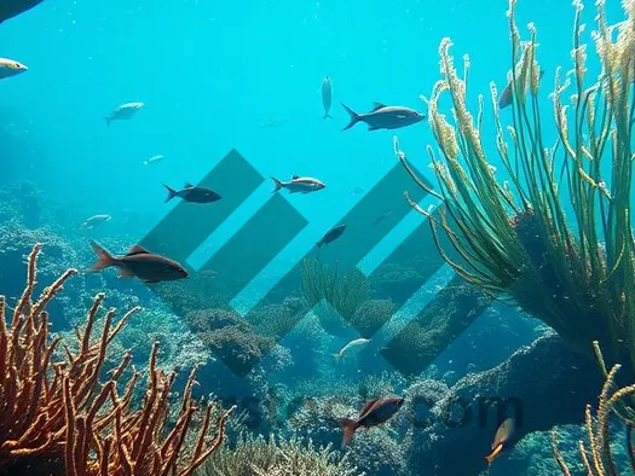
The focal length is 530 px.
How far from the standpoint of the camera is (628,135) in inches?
170

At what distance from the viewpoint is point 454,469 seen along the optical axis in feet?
20.1

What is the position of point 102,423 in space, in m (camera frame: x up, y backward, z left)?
(-1.01, -2.80, 1.16)

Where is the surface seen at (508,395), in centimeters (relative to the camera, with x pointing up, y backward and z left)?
(-175, -568, -209)

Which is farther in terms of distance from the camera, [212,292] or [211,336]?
[212,292]

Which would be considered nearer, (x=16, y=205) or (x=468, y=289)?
(x=468, y=289)

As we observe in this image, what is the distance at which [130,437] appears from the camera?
2.40 m

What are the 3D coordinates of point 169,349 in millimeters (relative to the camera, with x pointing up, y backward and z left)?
(-2246, -10297, 2897)

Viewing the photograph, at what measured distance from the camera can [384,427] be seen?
25.5 feet

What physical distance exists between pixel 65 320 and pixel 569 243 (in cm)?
1145

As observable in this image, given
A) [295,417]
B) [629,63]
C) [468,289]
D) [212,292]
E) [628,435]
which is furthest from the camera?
[212,292]

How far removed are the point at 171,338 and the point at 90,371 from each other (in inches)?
341

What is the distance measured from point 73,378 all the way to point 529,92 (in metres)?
4.63

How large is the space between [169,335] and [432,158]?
773 cm

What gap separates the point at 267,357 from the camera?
9932mm

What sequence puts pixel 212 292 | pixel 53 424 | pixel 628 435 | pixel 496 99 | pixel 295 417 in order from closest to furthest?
pixel 53 424 < pixel 628 435 < pixel 496 99 < pixel 295 417 < pixel 212 292

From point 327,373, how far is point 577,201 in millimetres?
8475

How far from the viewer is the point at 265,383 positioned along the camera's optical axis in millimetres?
8766

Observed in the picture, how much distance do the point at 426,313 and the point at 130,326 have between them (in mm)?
6714

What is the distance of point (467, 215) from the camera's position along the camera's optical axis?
5185 millimetres

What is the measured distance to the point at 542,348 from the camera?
565 centimetres

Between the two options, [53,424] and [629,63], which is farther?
[629,63]

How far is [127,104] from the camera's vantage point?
53.8 ft
